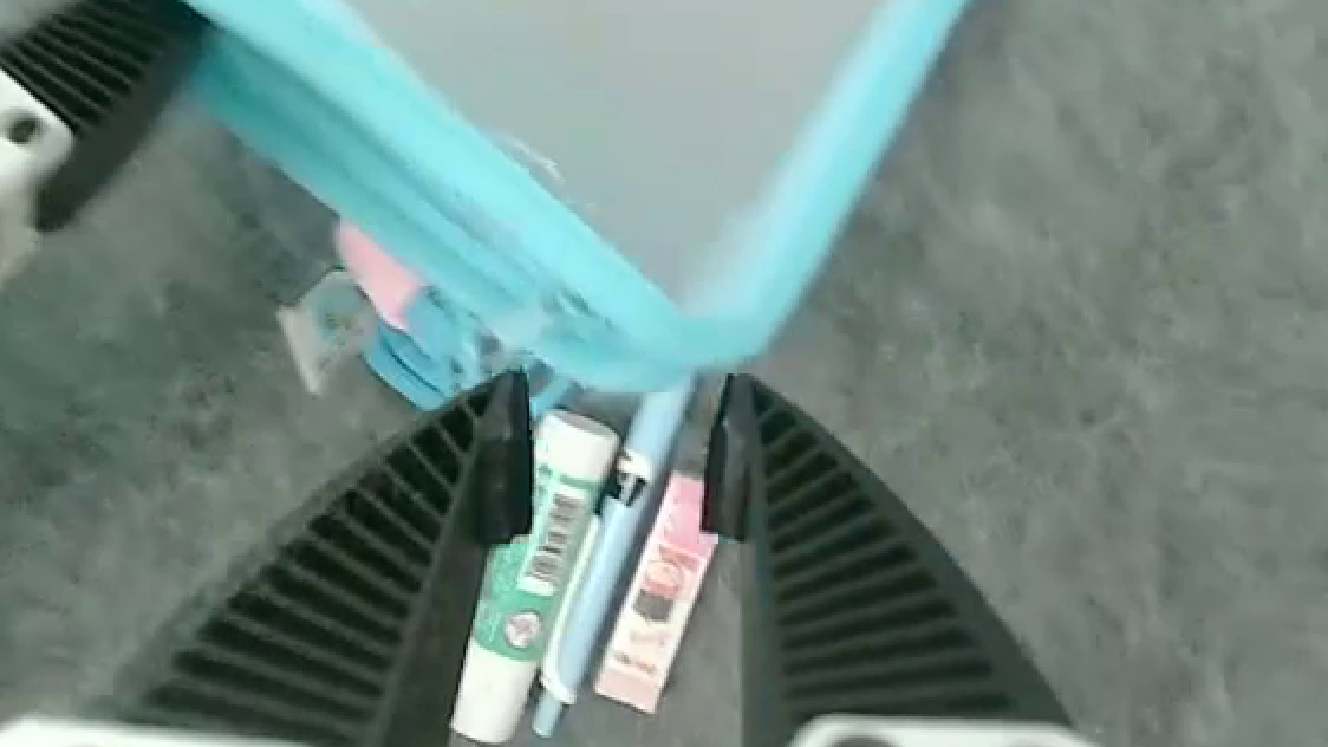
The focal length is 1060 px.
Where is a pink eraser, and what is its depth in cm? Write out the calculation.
Pixel: (660, 594)
Edges: (634, 580), (692, 602)
Size in pixels = sqrt((692 - 634)^2 + (602 - 580)^2) = 62 px
Real size: about 1.6 cm
Distance from the camera = focal length * real size / size in pixels = 1060 * 1.6 / 62 = 27.4 cm
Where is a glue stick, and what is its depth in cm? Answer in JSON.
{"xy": [521, 585], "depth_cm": 26.6}
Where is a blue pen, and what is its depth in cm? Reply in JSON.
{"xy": [603, 570], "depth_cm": 27.1}
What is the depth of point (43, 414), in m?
0.27
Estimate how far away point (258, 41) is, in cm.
16.8
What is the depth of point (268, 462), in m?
0.27
